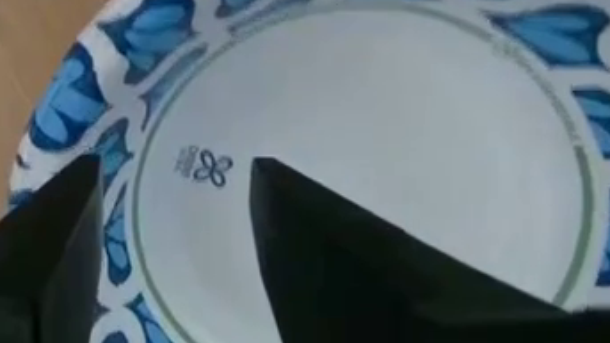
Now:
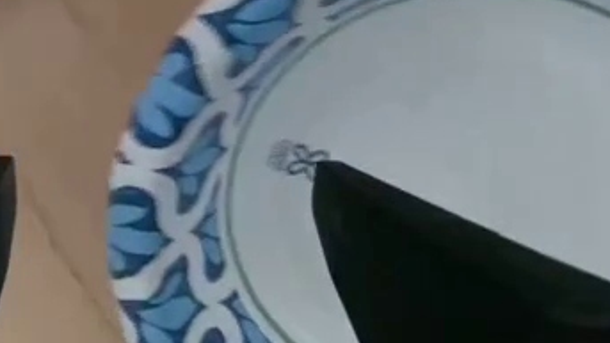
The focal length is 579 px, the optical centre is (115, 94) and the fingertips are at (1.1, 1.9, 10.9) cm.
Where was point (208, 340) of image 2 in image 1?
out of view
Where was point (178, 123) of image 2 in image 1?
[75, 128]
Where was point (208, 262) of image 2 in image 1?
[113, 265]
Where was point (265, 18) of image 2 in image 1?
[161, 28]
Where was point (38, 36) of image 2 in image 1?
out of view
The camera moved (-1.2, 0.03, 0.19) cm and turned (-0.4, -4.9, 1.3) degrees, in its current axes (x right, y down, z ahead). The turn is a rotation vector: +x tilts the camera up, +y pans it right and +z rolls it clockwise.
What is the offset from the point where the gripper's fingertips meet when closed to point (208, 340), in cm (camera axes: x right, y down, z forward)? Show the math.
In image 1: out of view, so can't triangulate
Depth by eye: about 16.0 cm
Right of the camera = (x - centre x) * depth / focal length = (208 - 115) * 16.0 / 579 = 2.6 cm
Down from the camera = (y - centre y) * depth / focal length = (340 - 94) * 16.0 / 579 = 6.8 cm
Offset = (right, down, depth) - fingertips = (2.6, 6.8, 16.0) - (1.1, 1.9, 10.9) = (1.5, 4.9, 5.1) cm
Is that point where the fingertips would close? no
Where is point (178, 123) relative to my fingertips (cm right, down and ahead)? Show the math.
In image 1: (75, 128)
Lens distortion: small
Without the rotation = (75, 128) rotated by (0.4, 4.9, -1.3) degrees = (125, 124)
Shift in x = 125 - 178 = -53 px
Pixels from centre = 125 - 115 = 10 px
Depth = (focal length * move right - pixels from centre * move ahead) / shift = (579 * (-1.2) - 10 * 0.19) / (-53) = (-694.8 - 1.9) / (-53) = -696.7 / (-53) = 13.1 cm
Right of the camera = (x - centre x) * depth / focal length = (178 - 115) * 13.1 / 579 = 1.4 cm
Down from the camera = (y - centre y) * depth / focal length = (123 - 94) * 13.1 / 579 = 0.7 cm
Offset = (right, down, depth) - fingertips = (1.4, 0.7, 13.1) - (1.1, 1.9, 10.9) = (0.3, -1.2, 2.2) cm
Is that point where the fingertips would close? no
